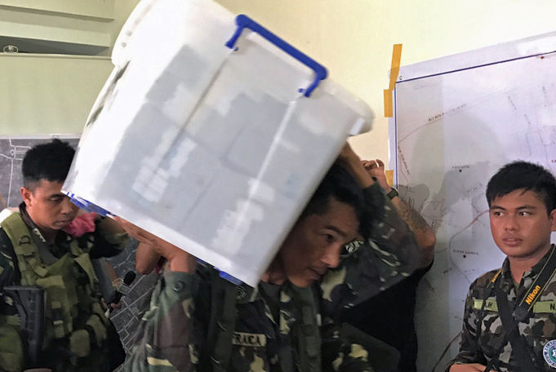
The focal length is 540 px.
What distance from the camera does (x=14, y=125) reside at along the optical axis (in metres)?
2.60

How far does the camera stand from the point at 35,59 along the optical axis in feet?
8.74

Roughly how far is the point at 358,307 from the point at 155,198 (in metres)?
0.51

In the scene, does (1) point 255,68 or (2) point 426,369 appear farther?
(2) point 426,369

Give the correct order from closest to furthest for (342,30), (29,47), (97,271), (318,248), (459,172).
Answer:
(318,248)
(459,172)
(342,30)
(97,271)
(29,47)

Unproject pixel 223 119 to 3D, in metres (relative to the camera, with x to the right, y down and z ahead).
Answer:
(-0.06, -0.07, 0.61)

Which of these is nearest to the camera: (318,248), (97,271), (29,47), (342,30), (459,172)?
(318,248)

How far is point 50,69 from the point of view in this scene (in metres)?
2.68

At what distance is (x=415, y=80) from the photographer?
1.11 meters

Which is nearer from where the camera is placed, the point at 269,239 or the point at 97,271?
the point at 269,239

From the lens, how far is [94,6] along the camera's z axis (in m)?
2.86

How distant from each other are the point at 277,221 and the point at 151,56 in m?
0.24

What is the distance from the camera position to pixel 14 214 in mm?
1410

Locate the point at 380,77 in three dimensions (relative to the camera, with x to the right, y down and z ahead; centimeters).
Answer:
(22, -24, 118)

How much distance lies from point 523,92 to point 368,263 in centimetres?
39

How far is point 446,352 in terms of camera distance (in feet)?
3.39

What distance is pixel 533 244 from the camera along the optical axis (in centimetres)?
89

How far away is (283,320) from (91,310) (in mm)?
813

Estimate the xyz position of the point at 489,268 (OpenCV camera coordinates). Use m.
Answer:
(0.37, 0.15, 0.96)

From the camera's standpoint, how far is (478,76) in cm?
99

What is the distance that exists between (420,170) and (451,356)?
36cm

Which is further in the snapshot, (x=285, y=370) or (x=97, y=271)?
(x=97, y=271)

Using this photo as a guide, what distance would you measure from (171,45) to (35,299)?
3.21 ft
